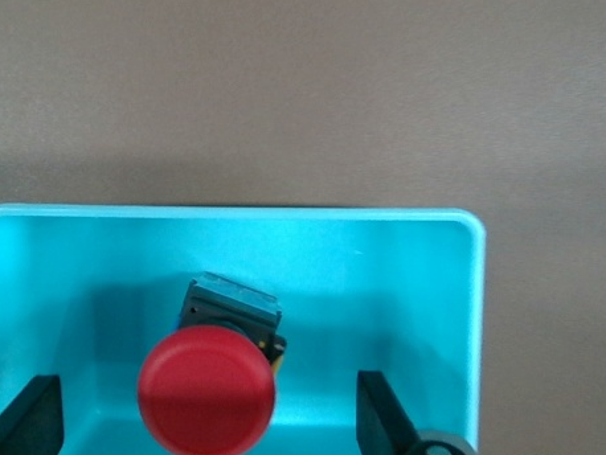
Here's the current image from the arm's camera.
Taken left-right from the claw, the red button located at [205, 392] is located 0.1 cm to the left.
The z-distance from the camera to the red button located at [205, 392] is 15.5 cm.
